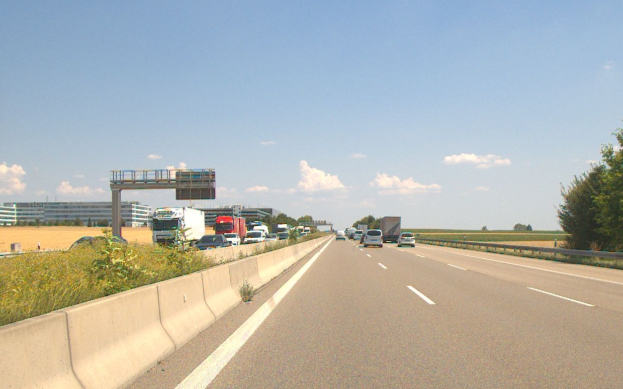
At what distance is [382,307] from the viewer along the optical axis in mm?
16704

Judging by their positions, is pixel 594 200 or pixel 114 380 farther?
pixel 594 200

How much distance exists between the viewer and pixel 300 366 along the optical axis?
30.4 ft

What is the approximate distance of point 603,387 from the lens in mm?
7981

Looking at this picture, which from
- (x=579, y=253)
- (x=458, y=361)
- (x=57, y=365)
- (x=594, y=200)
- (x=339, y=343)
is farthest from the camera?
(x=594, y=200)

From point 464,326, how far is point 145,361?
633 cm

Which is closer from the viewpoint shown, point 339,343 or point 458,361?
point 458,361

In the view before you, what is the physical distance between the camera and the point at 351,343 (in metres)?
11.2

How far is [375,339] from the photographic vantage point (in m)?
11.5

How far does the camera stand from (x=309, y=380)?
851 centimetres

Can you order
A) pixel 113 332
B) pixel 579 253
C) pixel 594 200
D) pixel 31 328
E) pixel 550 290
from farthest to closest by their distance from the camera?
pixel 594 200
pixel 579 253
pixel 550 290
pixel 113 332
pixel 31 328

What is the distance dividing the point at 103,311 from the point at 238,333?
180 inches

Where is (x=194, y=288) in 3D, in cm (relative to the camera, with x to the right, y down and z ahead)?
(-185, 142, 1295)

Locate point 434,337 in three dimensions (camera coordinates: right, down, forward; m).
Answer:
(1.82, 2.03, 11.90)

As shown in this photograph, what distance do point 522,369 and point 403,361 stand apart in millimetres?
1420

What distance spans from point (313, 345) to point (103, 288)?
294 centimetres

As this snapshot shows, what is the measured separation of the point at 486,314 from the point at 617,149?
33427mm

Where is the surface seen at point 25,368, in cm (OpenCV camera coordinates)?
(-203, 118, 587)

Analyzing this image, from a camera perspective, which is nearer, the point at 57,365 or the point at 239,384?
the point at 57,365

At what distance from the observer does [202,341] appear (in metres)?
11.4

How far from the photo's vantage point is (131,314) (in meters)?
8.96

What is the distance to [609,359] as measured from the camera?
389 inches

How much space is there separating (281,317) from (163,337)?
4.76 m
